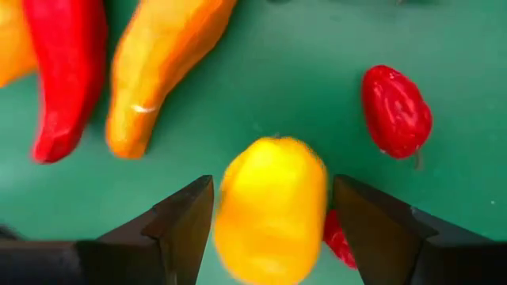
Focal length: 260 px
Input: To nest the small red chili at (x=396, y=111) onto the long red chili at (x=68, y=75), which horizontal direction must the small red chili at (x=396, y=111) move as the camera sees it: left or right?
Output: Left.
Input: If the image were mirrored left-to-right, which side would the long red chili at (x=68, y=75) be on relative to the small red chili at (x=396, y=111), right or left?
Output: Right.
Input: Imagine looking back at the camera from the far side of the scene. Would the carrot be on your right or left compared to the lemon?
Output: Right.
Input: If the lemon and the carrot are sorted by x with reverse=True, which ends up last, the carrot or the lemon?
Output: The carrot.
